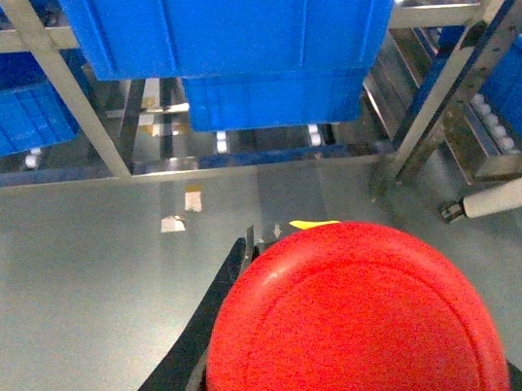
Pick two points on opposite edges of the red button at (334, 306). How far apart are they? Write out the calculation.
Real size ≈ 4.3 cm
Edge pixels: (222, 306), (485, 306)
Size in pixels = 485 − 222 = 263 px
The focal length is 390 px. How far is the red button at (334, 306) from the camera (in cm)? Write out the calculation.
Depth = focal length × real size / size in pixels = 390 × 4.3 / 263 = 6.4 cm
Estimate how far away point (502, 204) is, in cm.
90.4
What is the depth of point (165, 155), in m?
1.19
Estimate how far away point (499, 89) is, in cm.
87.7
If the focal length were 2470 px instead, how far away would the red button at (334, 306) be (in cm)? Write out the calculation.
Depth = focal length × real size / size in pixels = 2470 × 4.3 / 263 = 40.4 cm
